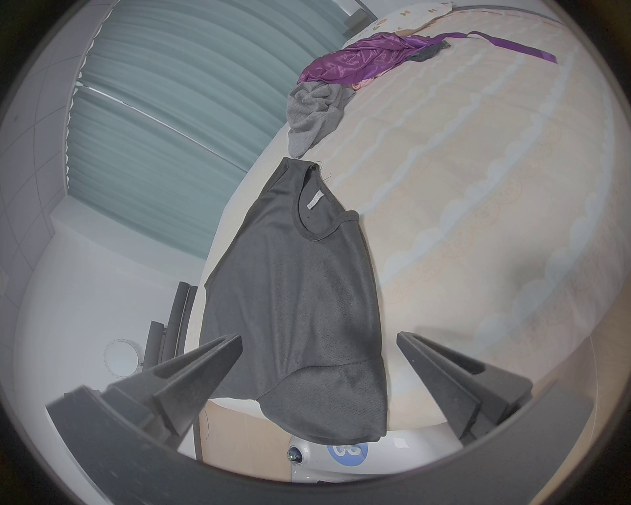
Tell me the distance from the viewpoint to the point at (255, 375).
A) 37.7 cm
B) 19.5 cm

B

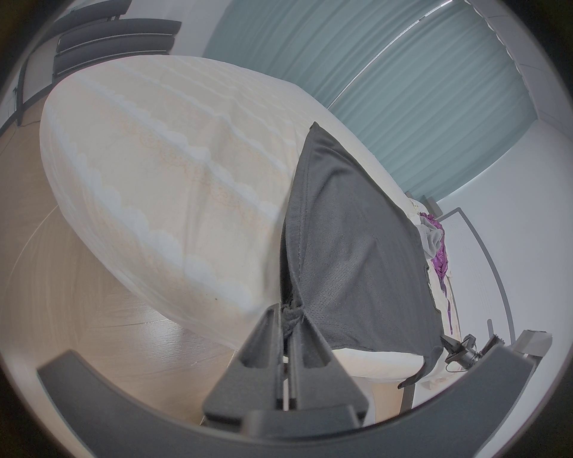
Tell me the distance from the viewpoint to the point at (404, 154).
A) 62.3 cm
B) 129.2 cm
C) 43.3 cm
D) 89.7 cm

B

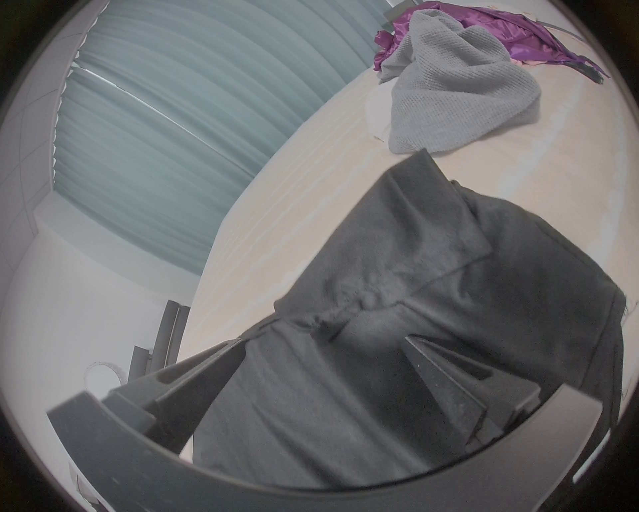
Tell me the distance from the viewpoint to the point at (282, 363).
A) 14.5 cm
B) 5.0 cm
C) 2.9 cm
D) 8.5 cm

A

